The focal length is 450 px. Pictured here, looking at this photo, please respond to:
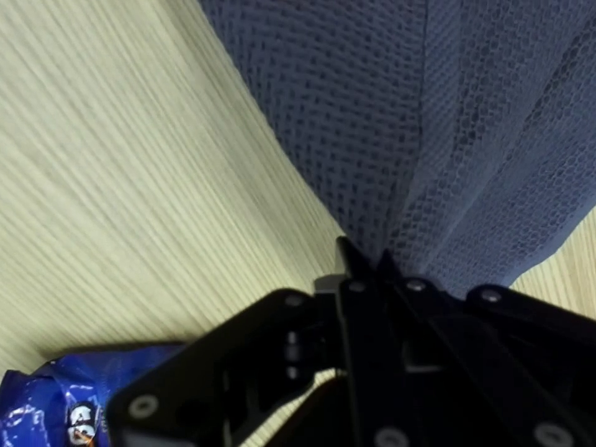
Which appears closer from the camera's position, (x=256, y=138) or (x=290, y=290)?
(x=290, y=290)

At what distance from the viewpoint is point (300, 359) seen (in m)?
0.118

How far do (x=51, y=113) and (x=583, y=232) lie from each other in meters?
0.317

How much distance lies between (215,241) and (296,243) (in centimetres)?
4.7

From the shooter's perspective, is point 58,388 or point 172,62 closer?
point 172,62

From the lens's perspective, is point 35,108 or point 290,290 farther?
point 35,108

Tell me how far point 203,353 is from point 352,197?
3.13 inches

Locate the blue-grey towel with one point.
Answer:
(436, 125)

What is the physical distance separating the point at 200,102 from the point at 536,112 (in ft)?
0.528

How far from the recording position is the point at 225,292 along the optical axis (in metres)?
0.274

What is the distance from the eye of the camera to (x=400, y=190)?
0.159m

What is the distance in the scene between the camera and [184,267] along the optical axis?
0.260m

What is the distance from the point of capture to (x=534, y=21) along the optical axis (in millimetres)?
209

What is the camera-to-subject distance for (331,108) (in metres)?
0.161

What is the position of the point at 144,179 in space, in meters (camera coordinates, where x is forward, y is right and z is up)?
(0.230, -0.079, 0.023)

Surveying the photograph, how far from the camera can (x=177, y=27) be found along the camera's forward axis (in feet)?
0.648

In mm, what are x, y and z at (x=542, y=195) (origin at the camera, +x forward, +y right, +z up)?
(234, 123, 14)

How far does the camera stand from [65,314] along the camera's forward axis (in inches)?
10.30
